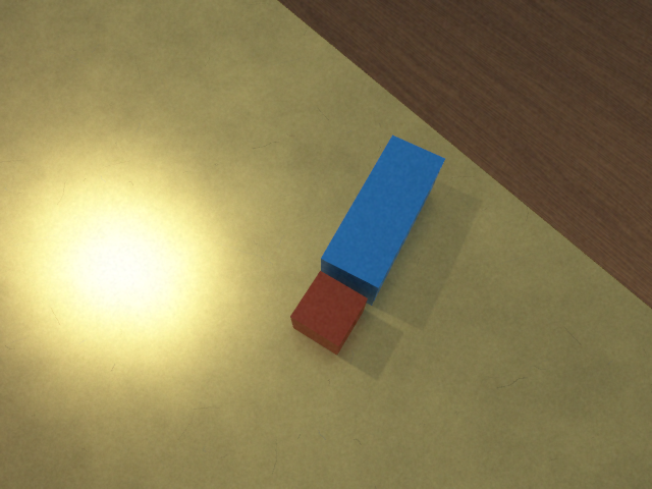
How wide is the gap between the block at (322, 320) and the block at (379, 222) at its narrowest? Approximately 0.4 cm.
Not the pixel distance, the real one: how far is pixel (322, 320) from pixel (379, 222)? Approximately 6.6 cm.
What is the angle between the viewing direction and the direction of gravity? Approximately 22 deg.
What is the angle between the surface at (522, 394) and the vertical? Approximately 90 deg.
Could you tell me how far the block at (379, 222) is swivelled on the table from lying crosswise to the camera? Approximately 62 deg.
